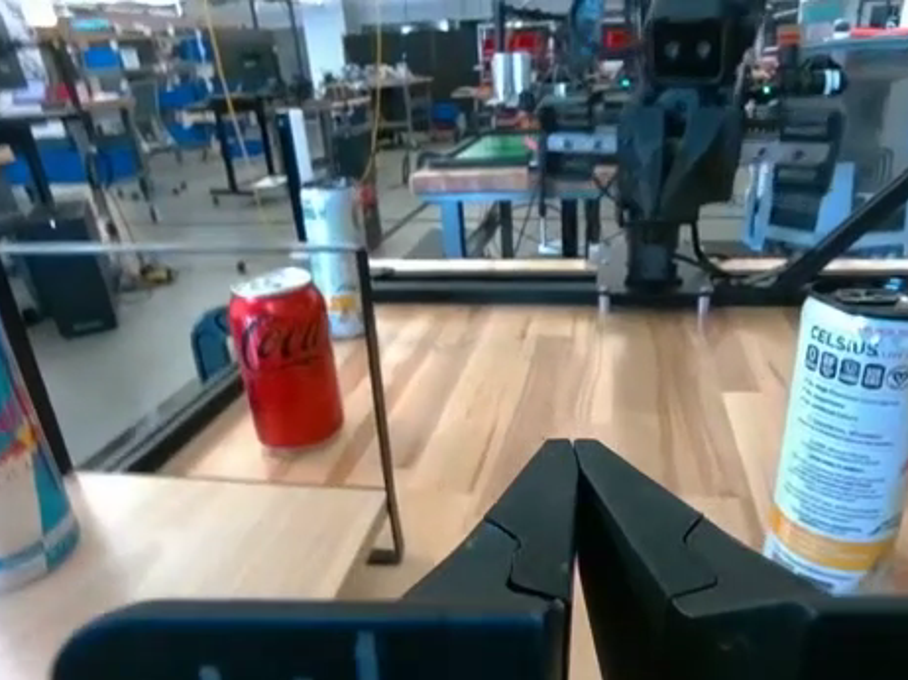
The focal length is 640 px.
### Is it wrong to say that the white can seen at (873,342) sits left of the red can seen at (280,323) from the camera's point of view?
yes

### Does dragging the red can seen at (280,323) rightward take it away from the middle of the image?
no

### If the red can seen at (280,323) were moved to exactly where the white can seen at (873,342) is, would it look bigger in the photo?
yes

